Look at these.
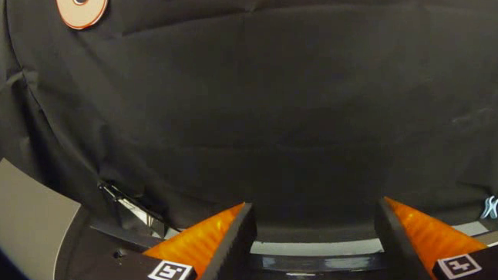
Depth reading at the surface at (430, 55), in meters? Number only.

0.416

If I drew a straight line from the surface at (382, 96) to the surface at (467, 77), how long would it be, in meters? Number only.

0.247

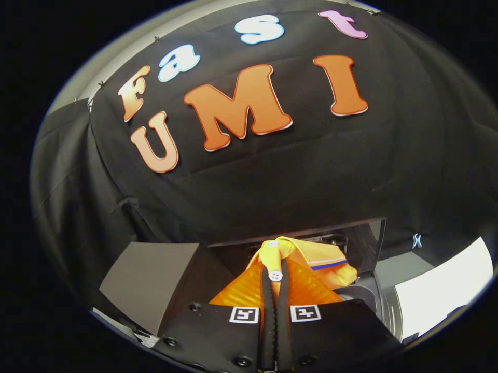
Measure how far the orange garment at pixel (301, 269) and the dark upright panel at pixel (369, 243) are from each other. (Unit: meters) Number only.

0.320

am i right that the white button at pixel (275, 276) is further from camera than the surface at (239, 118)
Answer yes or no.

no

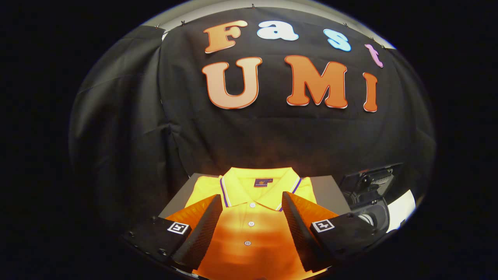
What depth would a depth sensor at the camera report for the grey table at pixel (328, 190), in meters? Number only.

0.244

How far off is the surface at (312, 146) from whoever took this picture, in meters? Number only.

0.717

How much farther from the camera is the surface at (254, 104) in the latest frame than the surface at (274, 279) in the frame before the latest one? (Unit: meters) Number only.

0.549

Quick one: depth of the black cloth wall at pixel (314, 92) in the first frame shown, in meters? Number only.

0.545

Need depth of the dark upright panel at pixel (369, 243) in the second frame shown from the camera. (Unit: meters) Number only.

0.299

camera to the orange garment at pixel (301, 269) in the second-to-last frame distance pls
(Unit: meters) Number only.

0.110

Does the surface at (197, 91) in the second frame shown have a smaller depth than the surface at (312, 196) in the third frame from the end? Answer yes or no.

yes

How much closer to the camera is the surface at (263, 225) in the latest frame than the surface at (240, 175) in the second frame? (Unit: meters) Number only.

0.587

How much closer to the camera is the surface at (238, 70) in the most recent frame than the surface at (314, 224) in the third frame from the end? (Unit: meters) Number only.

0.380

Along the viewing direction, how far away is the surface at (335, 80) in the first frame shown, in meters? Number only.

0.513

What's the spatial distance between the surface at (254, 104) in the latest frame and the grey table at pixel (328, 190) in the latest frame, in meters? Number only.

0.576

